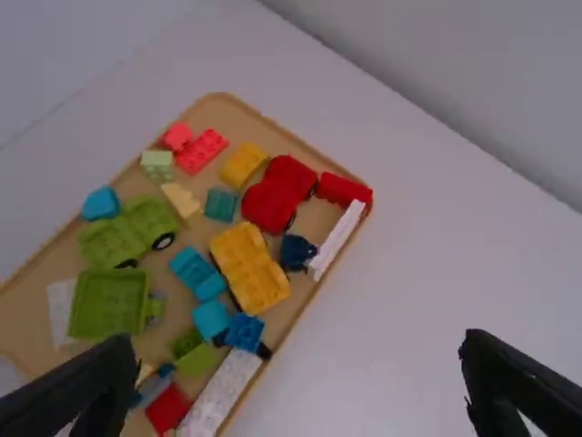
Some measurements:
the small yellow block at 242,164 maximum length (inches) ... 2.4
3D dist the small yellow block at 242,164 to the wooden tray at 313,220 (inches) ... 4.3
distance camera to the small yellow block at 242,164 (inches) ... 16.8
